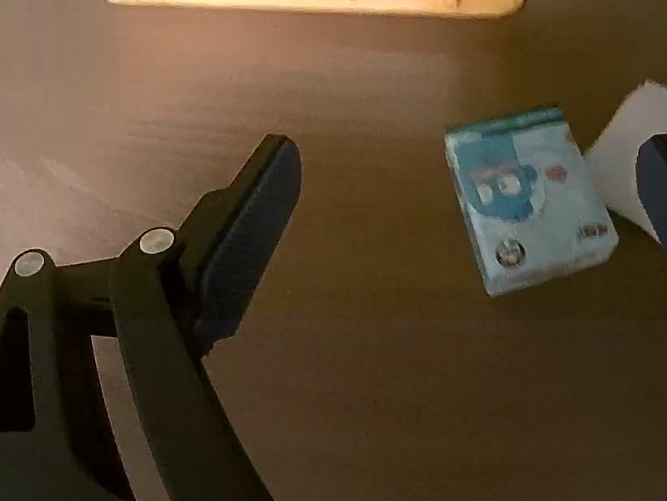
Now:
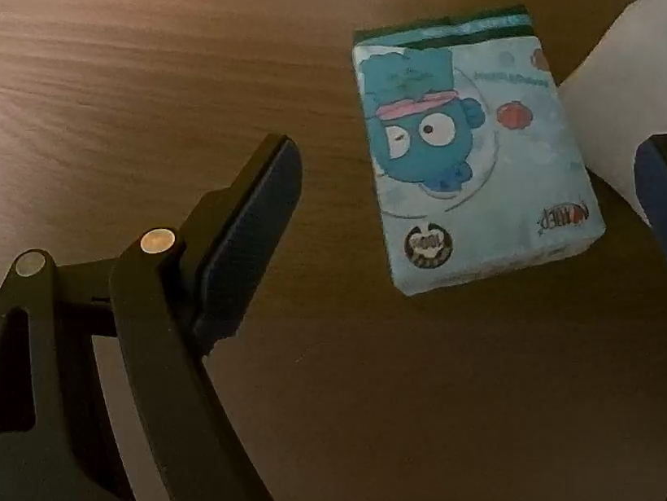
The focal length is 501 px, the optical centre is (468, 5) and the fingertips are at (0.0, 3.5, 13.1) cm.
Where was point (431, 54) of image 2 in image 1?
[499, 138]
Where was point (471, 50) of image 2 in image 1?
[525, 134]
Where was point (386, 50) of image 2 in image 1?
[469, 137]
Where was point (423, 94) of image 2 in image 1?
[497, 164]
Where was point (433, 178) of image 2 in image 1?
[508, 213]
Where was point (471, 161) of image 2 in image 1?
[532, 202]
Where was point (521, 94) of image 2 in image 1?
[559, 159]
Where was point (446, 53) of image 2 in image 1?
[509, 137]
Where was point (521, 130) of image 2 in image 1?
[561, 182]
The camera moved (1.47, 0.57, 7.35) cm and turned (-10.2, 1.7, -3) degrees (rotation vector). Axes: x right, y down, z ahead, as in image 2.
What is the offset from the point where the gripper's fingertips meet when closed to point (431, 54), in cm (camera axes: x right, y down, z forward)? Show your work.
In image 1: (499, 138)
Lens distortion: small
Without the rotation = (499, 138) rotated by (10.2, -1.7, 3) degrees = (479, 47)
Disparity in x = 479 - 431 = 48 px
Pixels from centre = 479 - 468 = 11 px
Depth = (focal length × move right - pixels from centre × move ahead) / disparity = (501 × 1.47 - 11 × 7.35) / 48 = (736.47 - 80.85) / 48 = 655.62 / 48 = 13.7 cm
Right of the camera = (x - centre x) × depth / focal length = (431 - 468) × 13.7 / 501 = -1.0 cm
Down from the camera = (y - centre y) × depth / focal length = (54 - 5) × 13.7 / 501 = 1.3 cm
From the fingertips = (right, down, depth) - fingertips = (-1.0, 1.3, 13.7) - (0.0, 3.5, 13.1) = (-1.0, -2.2, 0.6) cm
Is that point where the fingertips would close? no
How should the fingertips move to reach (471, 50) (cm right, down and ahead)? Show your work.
In image 1: (525, 134)
Lens distortion: small
Without the rotation = (525, 134) rotated by (10.2, -1.7, 3) degrees = (504, 44)
Disparity in x = 504 - 471 = 33 px
Pixels from centre = 504 - 468 = 36 px
Depth = (focal length × move right - pixels from centre × move ahead) / disparity = (501 × 1.47 - 36 × 7.35) / 33 = (736.47 - 264.6) / 33 = 471.87 / 33 = 14.3 cm
Right of the camera = (x - centre x) × depth / focal length = (471 - 468) × 14.3 / 501 = 0.1 cm
Down from the camera = (y - centre y) × depth / focal length = (50 - 5) × 14.3 / 501 = 1.3 cm
From the fingertips = (right, down, depth) - fingertips = (0.1, 1.3, 14.3) - (0.0, 3.5, 13.1) = (0.1, -2.2, 1.2) cm
Is that point where the fingertips would close? no
